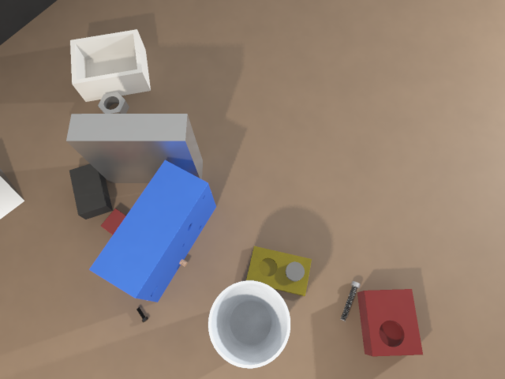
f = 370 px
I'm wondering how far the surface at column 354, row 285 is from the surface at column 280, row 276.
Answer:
4.0 in
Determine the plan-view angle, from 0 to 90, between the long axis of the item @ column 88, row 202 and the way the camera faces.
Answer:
18°
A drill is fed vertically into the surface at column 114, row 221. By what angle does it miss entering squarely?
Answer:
0°
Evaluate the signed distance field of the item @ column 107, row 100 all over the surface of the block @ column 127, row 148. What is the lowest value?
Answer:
2.9 in
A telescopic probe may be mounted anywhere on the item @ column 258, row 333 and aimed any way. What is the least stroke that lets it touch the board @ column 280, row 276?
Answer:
0.7 in
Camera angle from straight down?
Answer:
20°
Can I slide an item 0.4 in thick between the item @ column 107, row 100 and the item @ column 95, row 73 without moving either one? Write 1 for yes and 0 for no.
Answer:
0
